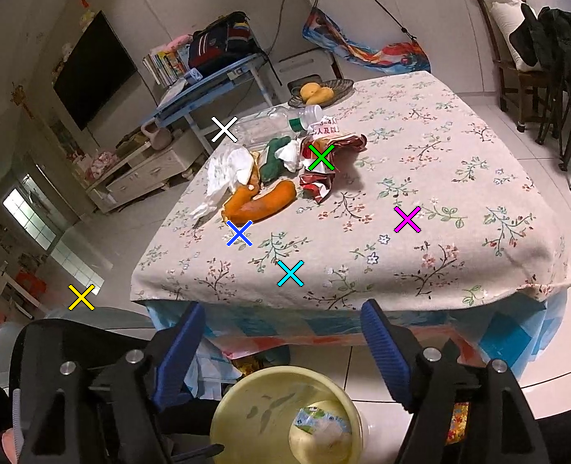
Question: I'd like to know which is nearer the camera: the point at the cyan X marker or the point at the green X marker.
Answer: point at the cyan X marker

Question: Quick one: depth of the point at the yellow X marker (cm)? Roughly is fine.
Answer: 152

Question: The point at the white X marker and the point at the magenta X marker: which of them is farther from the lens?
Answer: point at the white X marker

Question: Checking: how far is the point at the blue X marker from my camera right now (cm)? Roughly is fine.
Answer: 27

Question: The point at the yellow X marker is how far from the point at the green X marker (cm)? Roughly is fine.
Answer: 219

